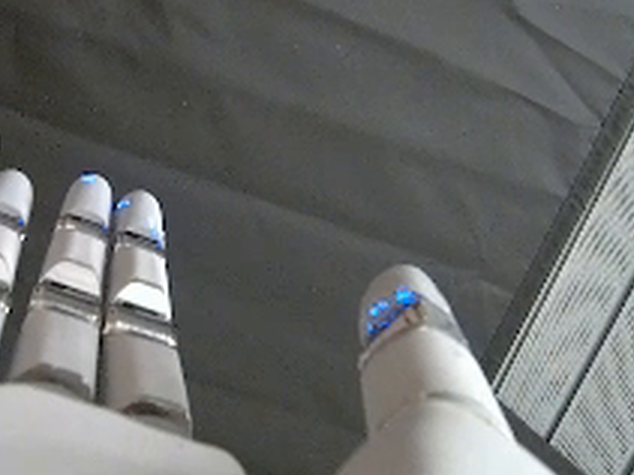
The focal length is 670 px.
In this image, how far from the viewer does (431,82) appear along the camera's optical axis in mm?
801

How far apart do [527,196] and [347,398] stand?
0.314 metres

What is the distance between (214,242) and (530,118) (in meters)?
0.391

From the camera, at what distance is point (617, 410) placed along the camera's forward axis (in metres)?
1.663

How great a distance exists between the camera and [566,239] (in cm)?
93.5

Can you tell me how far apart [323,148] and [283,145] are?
1.81 inches

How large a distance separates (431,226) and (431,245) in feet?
0.070

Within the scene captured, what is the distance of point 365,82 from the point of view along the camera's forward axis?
772mm

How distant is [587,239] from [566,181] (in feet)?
3.367

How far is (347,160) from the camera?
2.598 ft

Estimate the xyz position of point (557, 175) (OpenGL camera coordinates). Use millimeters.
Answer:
(272, 70, -900)

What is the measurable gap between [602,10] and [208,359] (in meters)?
0.578

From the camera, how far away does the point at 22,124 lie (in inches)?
25.41

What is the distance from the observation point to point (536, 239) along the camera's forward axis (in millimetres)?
918

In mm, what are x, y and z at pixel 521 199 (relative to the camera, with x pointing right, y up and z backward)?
(230, 43, -891)

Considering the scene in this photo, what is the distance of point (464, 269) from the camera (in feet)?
2.927

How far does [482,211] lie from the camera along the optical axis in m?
0.877

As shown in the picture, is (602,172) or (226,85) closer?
(226,85)

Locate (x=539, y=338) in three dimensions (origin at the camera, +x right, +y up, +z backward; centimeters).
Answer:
(52.6, -23.2, -188.7)
